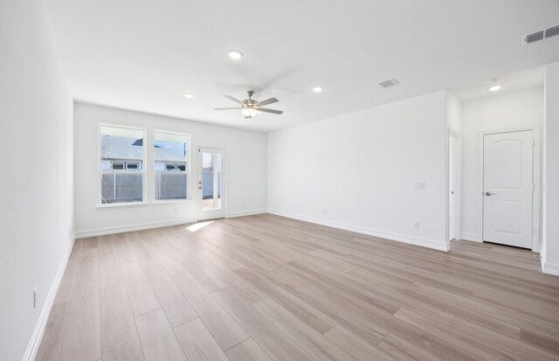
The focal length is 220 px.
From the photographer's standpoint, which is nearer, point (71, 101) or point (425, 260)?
point (425, 260)

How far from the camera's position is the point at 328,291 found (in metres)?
2.54

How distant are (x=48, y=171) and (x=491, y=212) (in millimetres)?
6874

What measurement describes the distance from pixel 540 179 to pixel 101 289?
6812mm

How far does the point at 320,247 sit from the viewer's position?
4066 millimetres

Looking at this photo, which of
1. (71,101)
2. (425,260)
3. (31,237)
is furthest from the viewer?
(71,101)

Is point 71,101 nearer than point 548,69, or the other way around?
point 548,69

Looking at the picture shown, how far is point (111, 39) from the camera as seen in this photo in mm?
2518

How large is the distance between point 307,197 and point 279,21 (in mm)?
4791

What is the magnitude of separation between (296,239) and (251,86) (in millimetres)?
3040

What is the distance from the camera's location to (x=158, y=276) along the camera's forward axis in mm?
2896

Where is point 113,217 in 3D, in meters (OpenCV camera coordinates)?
(-3.73, 0.82, 4.98)

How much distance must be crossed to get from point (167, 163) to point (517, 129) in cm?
749

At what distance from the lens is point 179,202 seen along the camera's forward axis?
19.5ft

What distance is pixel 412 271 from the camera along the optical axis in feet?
10.1

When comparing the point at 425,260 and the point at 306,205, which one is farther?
the point at 306,205

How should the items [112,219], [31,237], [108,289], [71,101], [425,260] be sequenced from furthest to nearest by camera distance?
[112,219] → [71,101] → [425,260] → [108,289] → [31,237]

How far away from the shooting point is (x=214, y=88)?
12.6 ft

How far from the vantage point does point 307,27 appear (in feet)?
7.57

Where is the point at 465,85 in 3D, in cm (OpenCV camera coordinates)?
(311, -159, 371)

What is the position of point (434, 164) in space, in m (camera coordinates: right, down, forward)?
(2.80, -0.28, 4.01)

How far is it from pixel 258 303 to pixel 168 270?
1.54 metres

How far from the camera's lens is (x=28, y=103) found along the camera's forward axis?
5.40 feet
